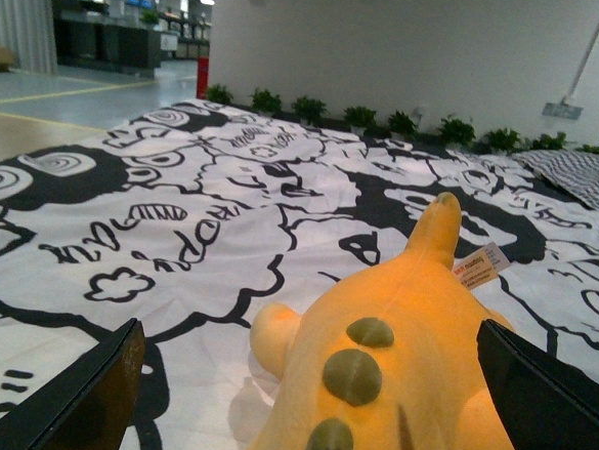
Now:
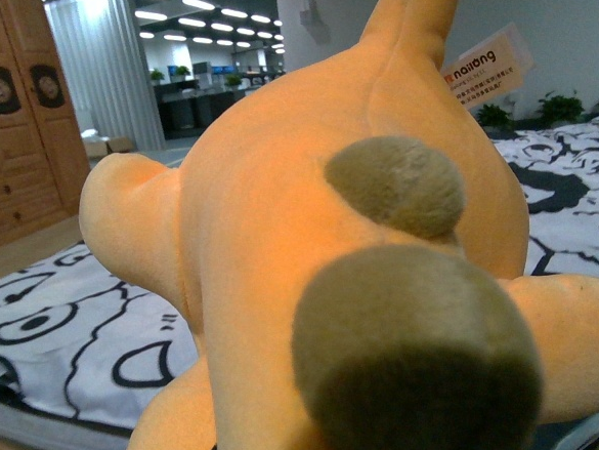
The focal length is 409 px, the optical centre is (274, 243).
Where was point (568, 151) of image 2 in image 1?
[505, 185]
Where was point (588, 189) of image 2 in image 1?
[545, 238]
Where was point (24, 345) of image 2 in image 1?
out of view
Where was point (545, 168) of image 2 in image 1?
[491, 201]
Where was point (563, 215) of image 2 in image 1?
[538, 271]
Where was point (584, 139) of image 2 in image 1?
[513, 175]
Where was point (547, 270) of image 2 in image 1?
[558, 357]
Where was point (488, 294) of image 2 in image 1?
on the gripper
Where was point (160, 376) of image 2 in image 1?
out of view
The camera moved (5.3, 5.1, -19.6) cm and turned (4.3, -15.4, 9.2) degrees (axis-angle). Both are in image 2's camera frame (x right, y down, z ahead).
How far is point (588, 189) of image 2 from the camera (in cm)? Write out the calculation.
Same point in image 1: (545, 238)
Lens distortion: small
Corrected for the turn = (545, 238) rotated by (-4.3, 15.4, -9.2) degrees = (738, 206)
Parallax in x = 738 - 588 = 150 px
Pixels from centre = 738 - 274 = 464 px
Depth = (focal length · move right - pixels from centre · move ahead) / parallax = (409 · 5.3 - 464 · (-19.6)) / 150 = (2167.7 - (-9094.4)) / 150 = 11262.1 / 150 = 75.1 cm
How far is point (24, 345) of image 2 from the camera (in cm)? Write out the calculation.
Same point in image 1: out of view, so can't triangulate
Depth ≈ 47.0 cm
